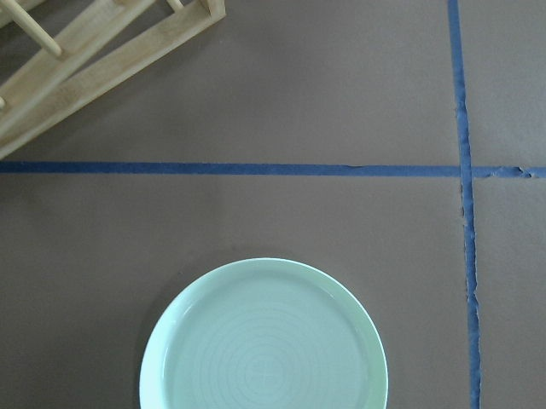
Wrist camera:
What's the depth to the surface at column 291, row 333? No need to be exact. From the lens, the surface at column 291, row 333 is about 32 cm away.
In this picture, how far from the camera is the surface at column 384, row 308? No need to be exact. The range from the camera to the surface at column 384, row 308 is 33 cm.
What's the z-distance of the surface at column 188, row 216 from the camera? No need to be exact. The range from the camera to the surface at column 188, row 216 is 33 cm.
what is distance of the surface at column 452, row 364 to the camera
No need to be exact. Relative to the camera, the surface at column 452, row 364 sits at a depth of 32 cm.
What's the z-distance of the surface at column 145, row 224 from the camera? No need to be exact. The distance from the camera to the surface at column 145, row 224 is 32 cm.
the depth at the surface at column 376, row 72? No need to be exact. The distance from the camera to the surface at column 376, row 72 is 34 cm.
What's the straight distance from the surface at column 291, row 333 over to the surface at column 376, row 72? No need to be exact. In the real scene, the surface at column 291, row 333 and the surface at column 376, row 72 are separated by 23 cm, point to point.
